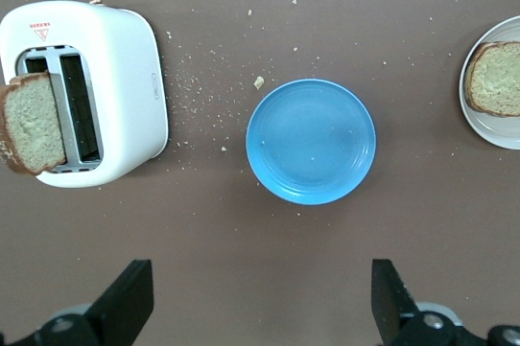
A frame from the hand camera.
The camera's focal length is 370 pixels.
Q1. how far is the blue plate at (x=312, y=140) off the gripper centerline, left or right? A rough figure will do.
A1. Roughly 0.05 m to the right.

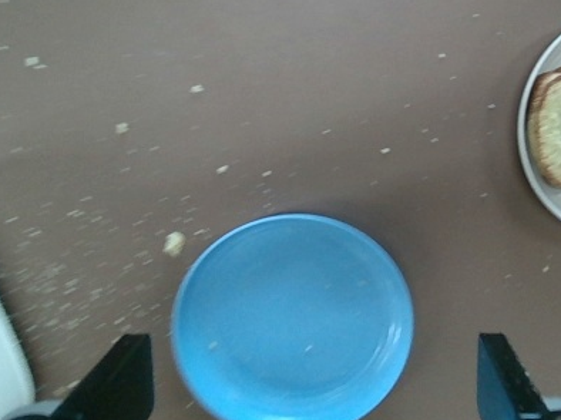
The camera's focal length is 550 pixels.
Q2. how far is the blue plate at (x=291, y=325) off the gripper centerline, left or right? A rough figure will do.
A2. Roughly 0.04 m to the left.

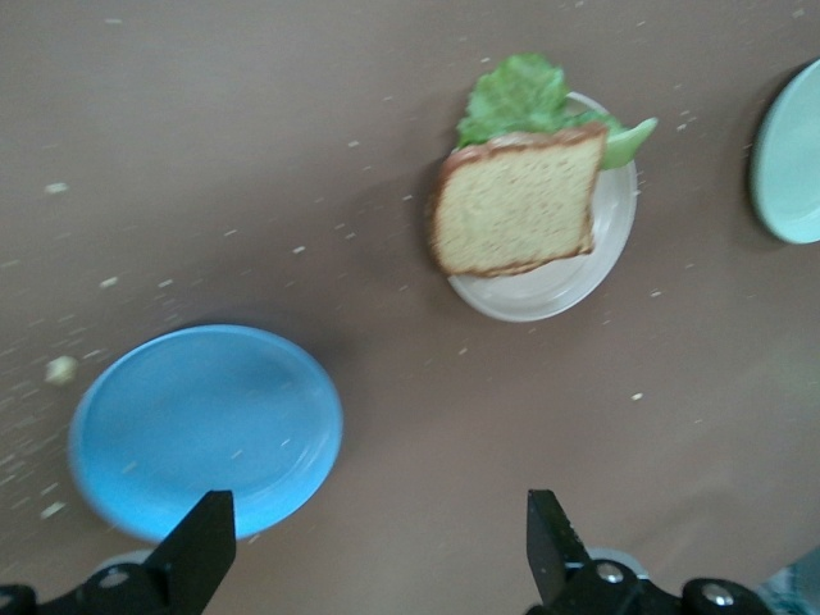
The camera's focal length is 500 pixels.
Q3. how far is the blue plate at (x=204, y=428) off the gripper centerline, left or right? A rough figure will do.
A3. Roughly 0.16 m to the left.

